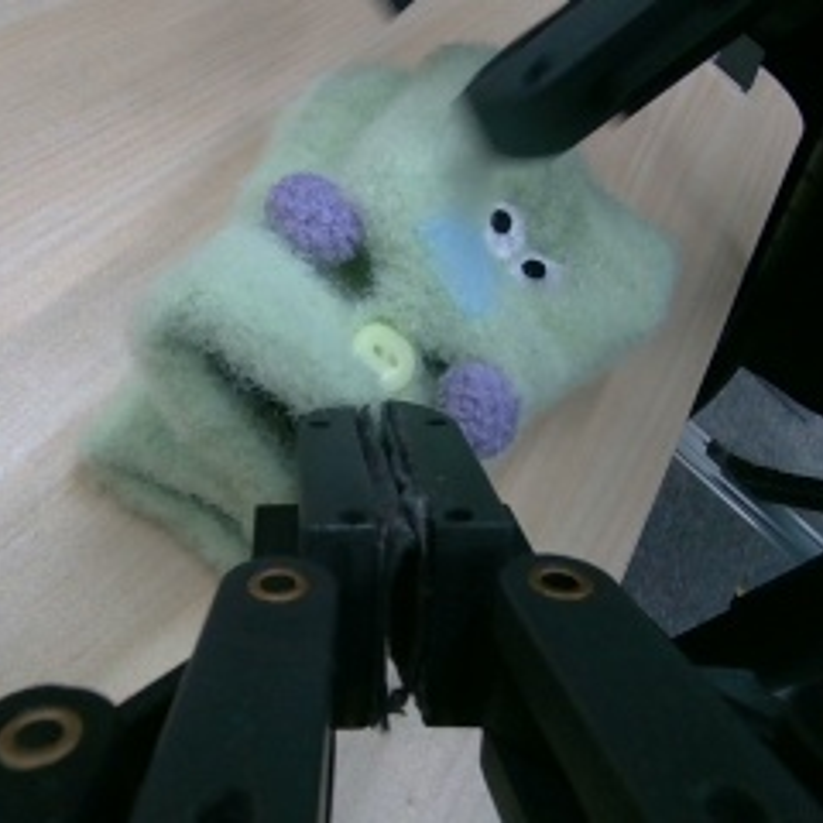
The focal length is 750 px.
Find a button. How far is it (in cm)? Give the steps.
Position in the image: (385, 351)
Endpoints: (365, 326), (410, 383)
Size in the image = sqrt((410 - 365)^2 + (383 - 326)^2) = 73 px
True size: about 1.2 cm
Distance = focal length * true size / size in the image = 750 * 1.2 / 73 = 12.3 cm
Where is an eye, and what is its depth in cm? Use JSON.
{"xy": [505, 221], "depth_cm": 13.4}
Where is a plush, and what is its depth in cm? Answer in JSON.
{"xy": [430, 272], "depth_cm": 12.3}
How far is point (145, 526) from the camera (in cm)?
13.1
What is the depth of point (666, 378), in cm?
21.4
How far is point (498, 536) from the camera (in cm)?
7.2
